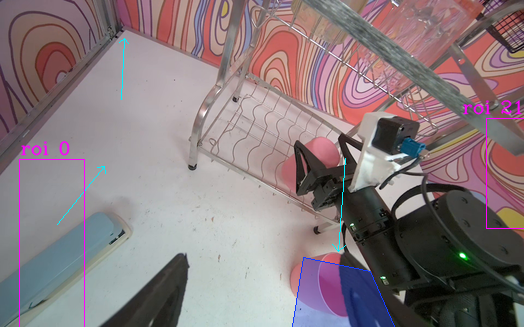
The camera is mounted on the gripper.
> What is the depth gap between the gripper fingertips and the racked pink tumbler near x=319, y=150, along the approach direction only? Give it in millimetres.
228 millimeters.
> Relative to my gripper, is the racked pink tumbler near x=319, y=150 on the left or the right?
Right.
